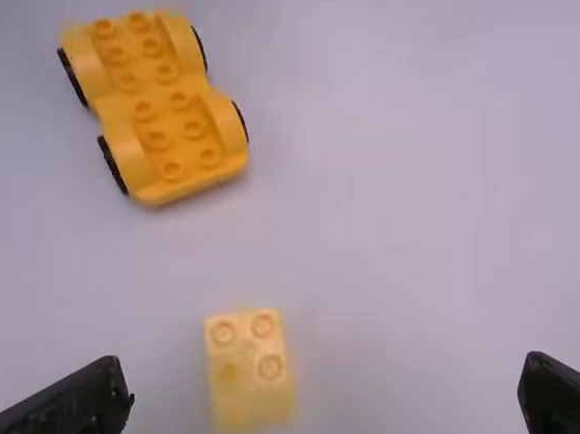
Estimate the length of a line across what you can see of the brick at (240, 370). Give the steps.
Physical size ≈ 3.2 cm
Edge pixels: (207, 375), (290, 364)
Size in pixels = √((290 - 207)² + (375 - 364)²) = 84 px
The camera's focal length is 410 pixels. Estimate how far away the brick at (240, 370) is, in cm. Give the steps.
Depth = focal length × physical size / size in pixels = 410 × 3.2 / 84 = 15.6 cm
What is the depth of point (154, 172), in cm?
16.9
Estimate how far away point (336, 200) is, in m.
0.212
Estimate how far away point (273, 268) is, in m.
0.192
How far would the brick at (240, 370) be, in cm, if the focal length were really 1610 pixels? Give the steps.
Depth = focal length × physical size / size in pixels = 1610 × 3.2 / 84 = 61.3 cm
